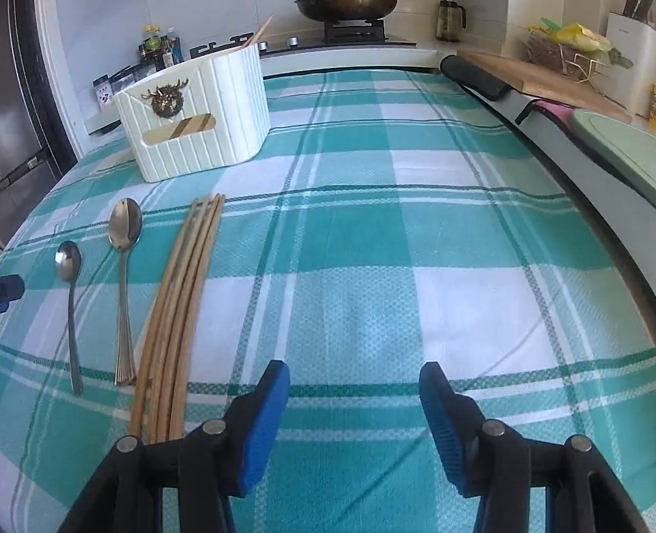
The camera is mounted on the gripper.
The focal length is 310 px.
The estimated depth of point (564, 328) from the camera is 140 millimeters.
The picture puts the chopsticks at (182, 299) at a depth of 188 millimeters.
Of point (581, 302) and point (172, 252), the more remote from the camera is point (172, 252).
